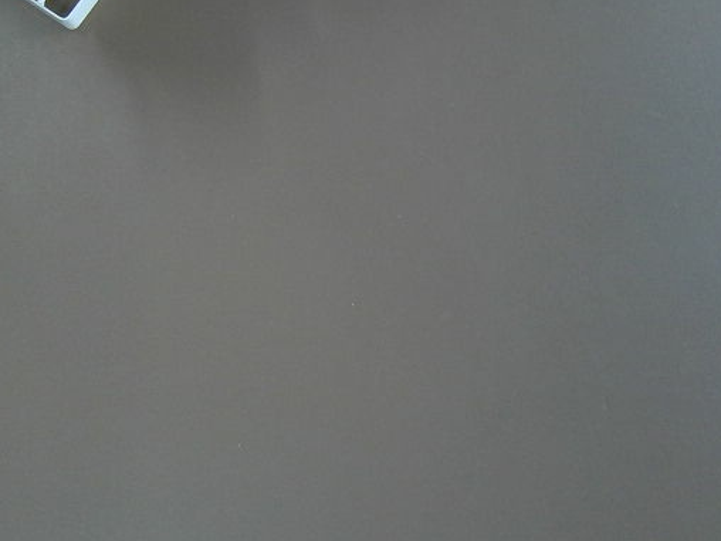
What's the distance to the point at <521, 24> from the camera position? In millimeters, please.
441 millimeters.

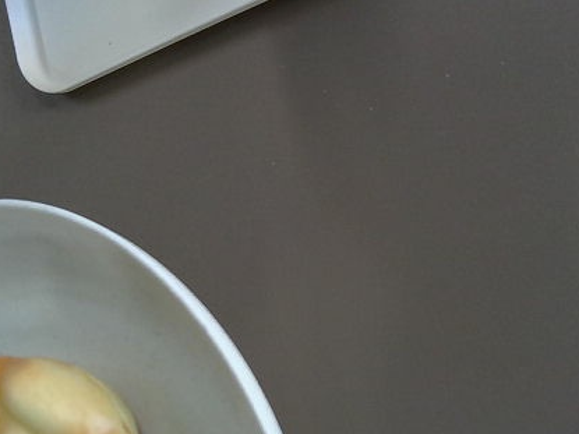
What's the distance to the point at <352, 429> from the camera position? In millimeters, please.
352 millimeters.

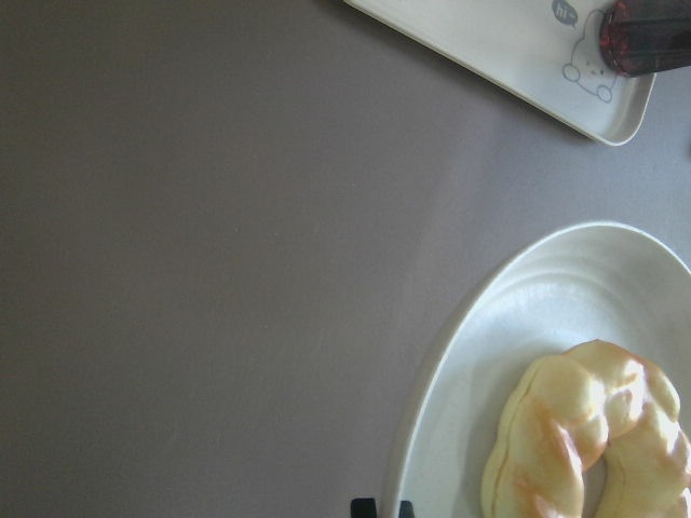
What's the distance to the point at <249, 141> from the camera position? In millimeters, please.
302 millimeters.

